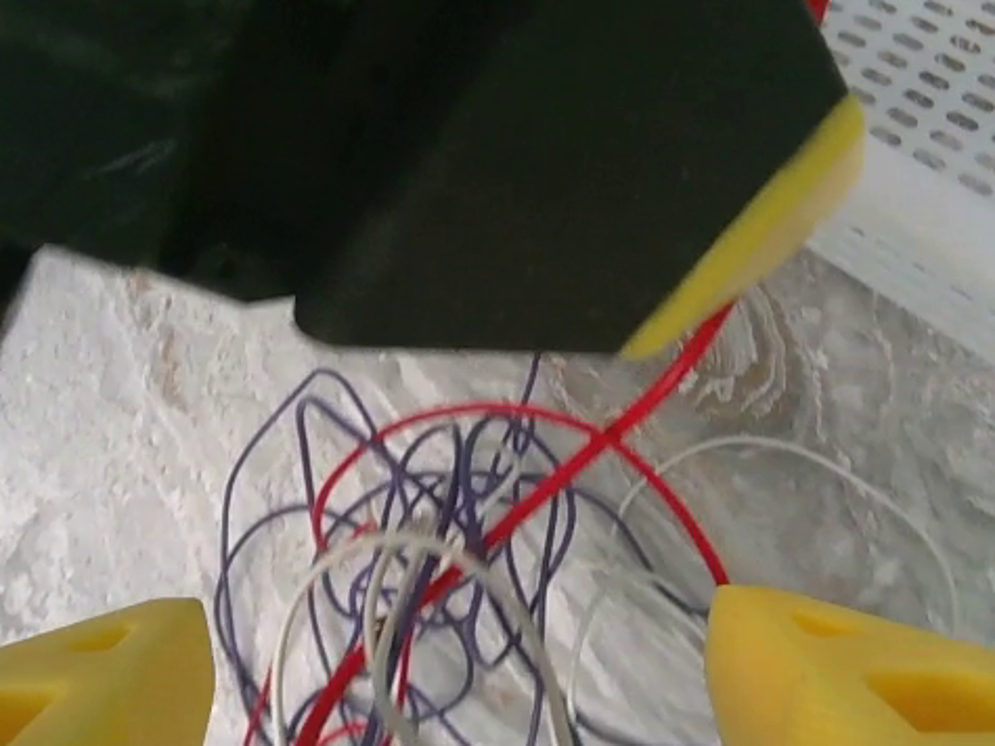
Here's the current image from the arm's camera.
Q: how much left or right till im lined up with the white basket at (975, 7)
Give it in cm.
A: Something like 18.6 cm to the right.
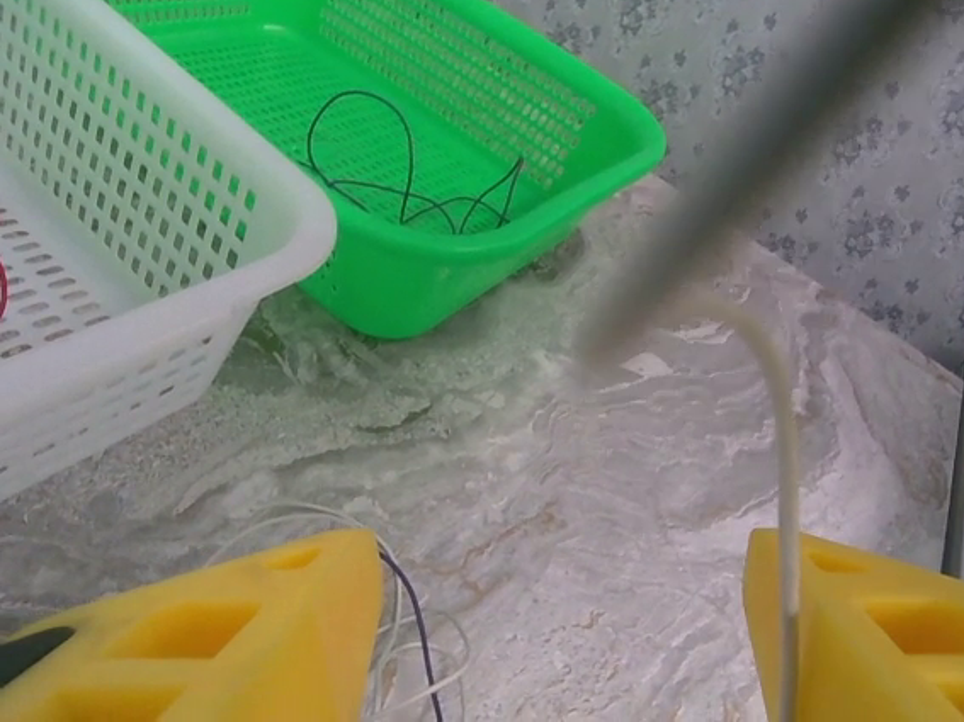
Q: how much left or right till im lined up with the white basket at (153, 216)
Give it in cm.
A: Something like 17.6 cm to the left.
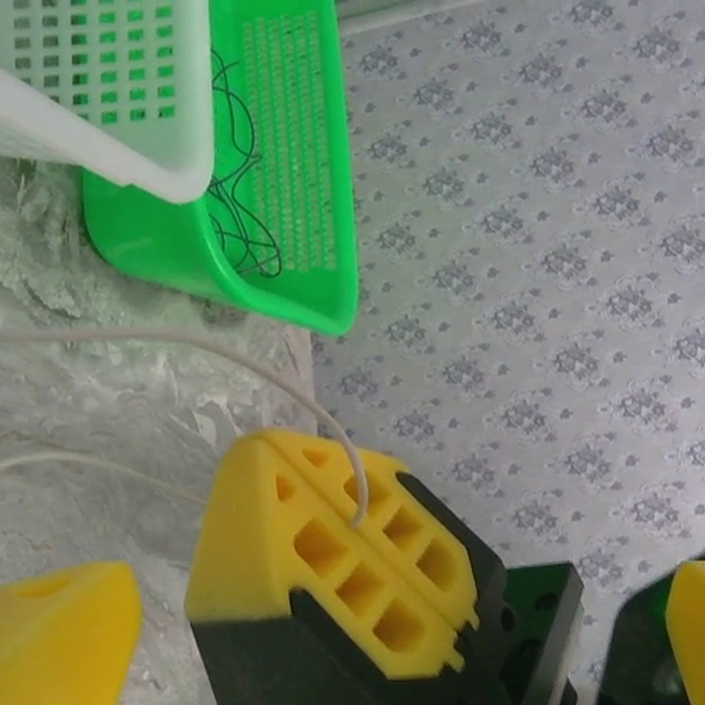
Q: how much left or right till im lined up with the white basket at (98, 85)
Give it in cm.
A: Something like 14.6 cm to the left.
